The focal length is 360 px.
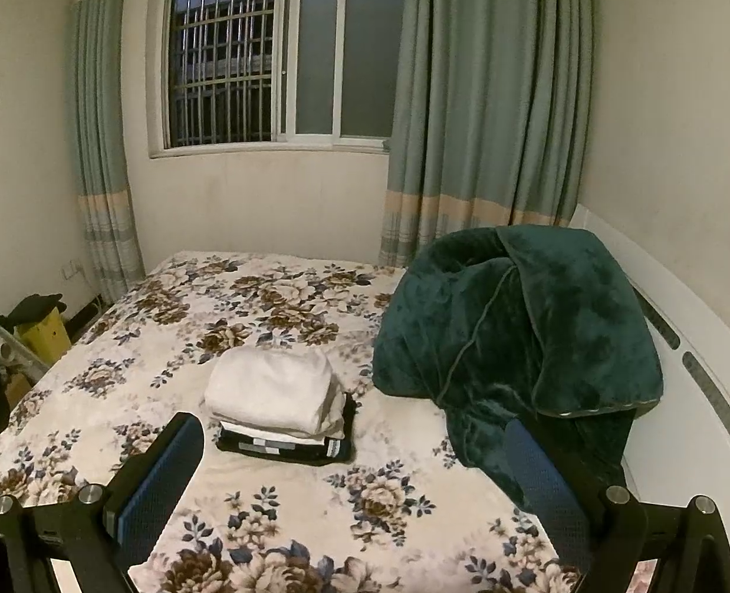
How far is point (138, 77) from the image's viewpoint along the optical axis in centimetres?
157.7

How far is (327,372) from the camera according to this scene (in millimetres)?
800

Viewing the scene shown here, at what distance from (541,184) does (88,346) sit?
6.717 ft

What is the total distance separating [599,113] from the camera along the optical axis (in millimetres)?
1262

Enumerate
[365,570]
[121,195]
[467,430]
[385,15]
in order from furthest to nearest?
[121,195] > [385,15] > [467,430] > [365,570]

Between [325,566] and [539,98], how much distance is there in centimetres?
181.6

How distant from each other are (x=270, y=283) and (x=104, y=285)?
5.059ft

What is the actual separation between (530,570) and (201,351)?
1119mm

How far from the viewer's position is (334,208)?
1.84 meters

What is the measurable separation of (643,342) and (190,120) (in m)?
2.48

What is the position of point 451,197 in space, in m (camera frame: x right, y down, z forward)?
(0.407, -0.466, 1.634)

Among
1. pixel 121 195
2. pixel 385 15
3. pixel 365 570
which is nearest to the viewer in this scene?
pixel 365 570

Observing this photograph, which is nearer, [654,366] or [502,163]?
[654,366]

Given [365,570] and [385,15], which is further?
[385,15]

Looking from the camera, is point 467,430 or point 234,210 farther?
point 234,210

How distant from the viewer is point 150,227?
2.06 m

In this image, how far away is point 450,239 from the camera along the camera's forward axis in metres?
1.24

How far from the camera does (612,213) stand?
3.955 feet

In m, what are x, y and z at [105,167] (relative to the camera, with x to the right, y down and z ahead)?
(-1.590, -0.820, 1.722)

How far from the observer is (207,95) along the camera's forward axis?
70.84 inches

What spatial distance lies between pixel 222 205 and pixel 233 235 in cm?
19.1

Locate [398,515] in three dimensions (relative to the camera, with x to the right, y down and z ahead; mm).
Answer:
(78, 478, 689)

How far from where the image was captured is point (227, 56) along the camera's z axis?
1.66 m
